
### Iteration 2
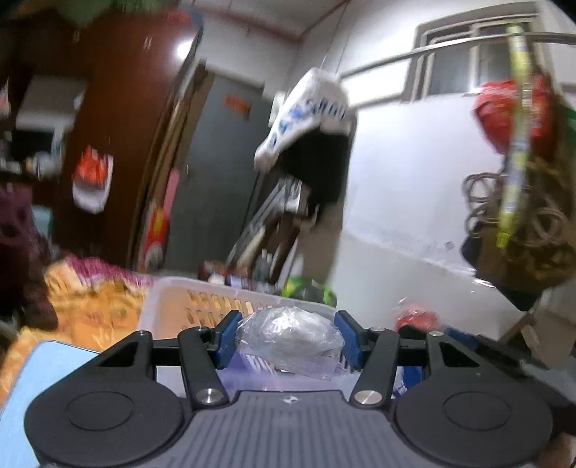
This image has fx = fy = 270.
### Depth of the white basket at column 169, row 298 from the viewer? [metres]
Estimated at 0.3 m.


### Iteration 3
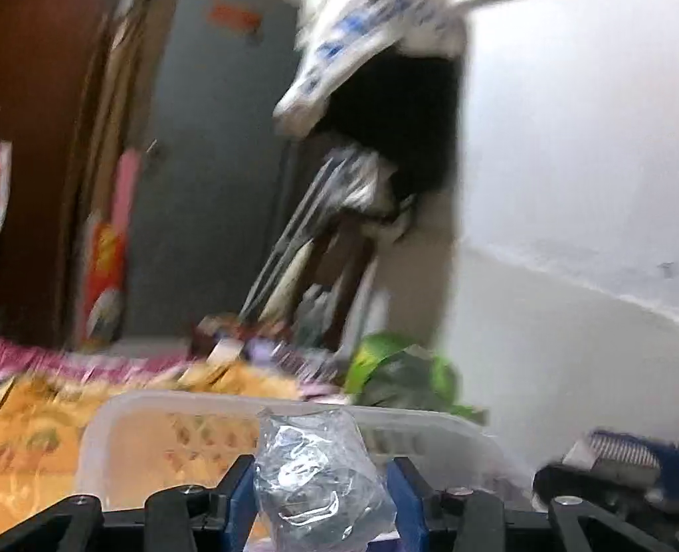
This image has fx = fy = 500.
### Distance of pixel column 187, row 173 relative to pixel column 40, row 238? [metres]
Just about 0.8 m.

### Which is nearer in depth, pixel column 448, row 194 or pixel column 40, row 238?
Pretty sure it's pixel column 448, row 194.

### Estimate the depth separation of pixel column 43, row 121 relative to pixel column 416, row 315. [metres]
Close to 0.4 m.

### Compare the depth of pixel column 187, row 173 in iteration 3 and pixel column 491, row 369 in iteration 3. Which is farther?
Pixel column 187, row 173 in iteration 3 is the more distant one.

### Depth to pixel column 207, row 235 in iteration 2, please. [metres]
Pixel column 207, row 235 in iteration 2 sits about 2.6 m away.


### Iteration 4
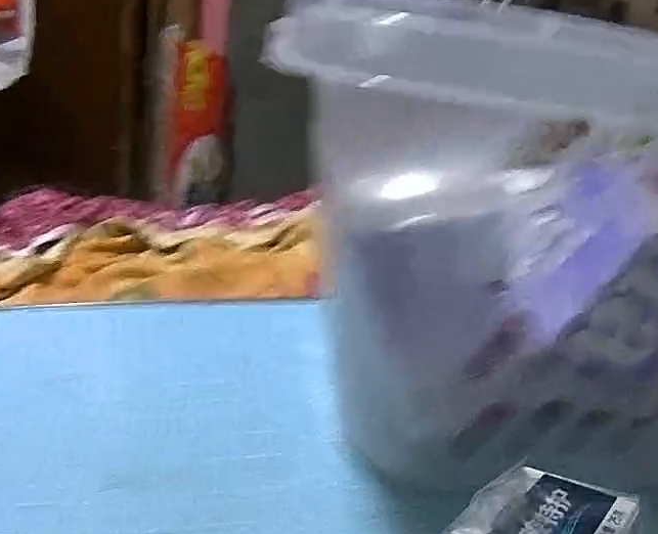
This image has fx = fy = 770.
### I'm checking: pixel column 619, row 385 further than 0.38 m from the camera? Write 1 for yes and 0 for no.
0

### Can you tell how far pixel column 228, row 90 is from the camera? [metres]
Depth: 2.5 m.


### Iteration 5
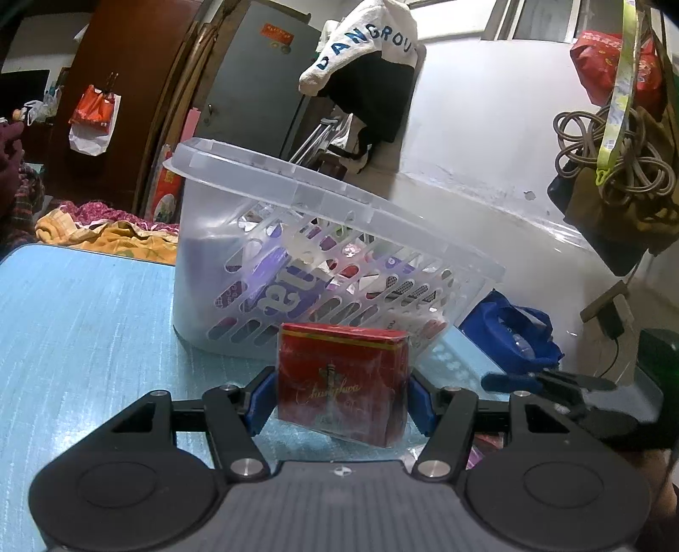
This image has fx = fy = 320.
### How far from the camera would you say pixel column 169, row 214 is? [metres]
I'd estimate 2.1 m.

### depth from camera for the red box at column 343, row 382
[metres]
About 0.1 m.


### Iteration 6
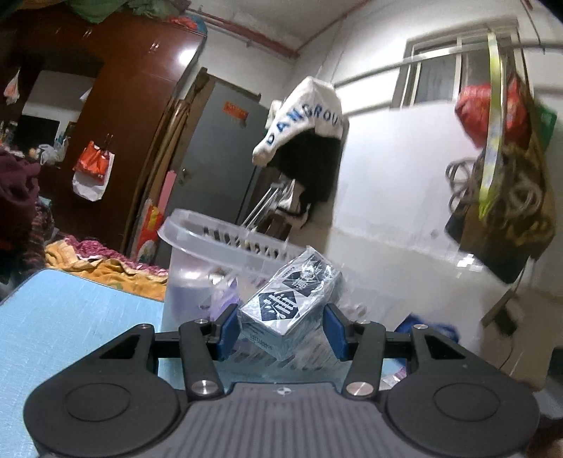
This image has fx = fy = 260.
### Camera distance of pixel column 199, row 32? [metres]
Estimated at 1.7 m.

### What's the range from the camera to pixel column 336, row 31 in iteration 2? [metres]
1.7 m or so.

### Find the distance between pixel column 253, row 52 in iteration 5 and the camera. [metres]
I'd say 1.8 m.

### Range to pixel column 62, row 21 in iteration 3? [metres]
Around 1.7 m.

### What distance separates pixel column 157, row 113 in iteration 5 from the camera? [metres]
About 1.6 m.

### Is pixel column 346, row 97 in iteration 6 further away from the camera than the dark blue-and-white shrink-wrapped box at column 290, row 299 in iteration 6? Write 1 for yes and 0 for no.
1

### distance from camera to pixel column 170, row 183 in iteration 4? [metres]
Roughly 2.4 m from the viewpoint.

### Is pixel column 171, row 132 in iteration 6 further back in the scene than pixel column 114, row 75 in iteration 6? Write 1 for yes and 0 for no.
1

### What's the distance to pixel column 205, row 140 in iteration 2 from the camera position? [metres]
2.3 m.

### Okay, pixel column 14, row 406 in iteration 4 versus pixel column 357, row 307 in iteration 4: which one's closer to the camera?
Pixel column 357, row 307 in iteration 4 sits closer.

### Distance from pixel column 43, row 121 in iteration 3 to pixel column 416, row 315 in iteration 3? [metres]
About 1.7 m apart.

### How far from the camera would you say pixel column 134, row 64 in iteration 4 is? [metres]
I'd say 2.3 m.

